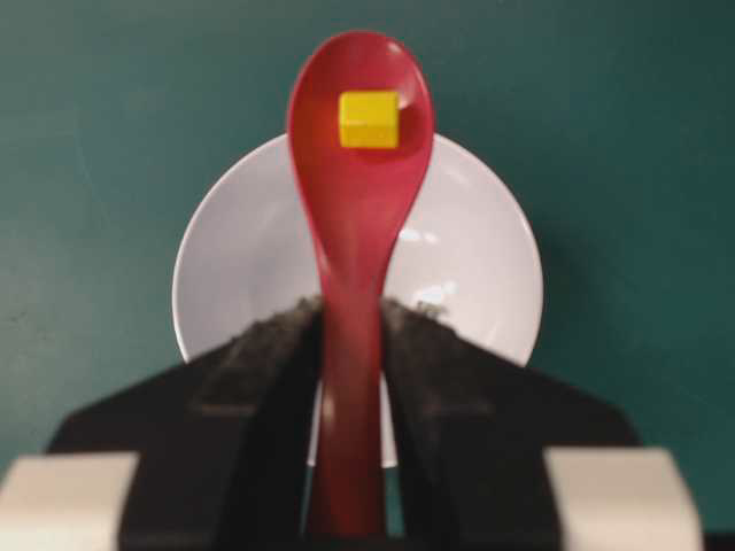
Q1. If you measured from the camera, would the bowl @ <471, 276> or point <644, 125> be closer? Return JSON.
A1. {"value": "bowl @ <471, 276>"}

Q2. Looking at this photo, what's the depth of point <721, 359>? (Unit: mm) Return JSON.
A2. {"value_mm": 354}

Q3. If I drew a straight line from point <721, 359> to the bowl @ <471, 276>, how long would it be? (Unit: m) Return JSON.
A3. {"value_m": 0.128}

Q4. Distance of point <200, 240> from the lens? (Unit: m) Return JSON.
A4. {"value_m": 0.318}

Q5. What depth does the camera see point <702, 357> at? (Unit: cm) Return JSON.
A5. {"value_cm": 35.5}

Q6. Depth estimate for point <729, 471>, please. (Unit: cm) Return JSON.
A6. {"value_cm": 33.8}

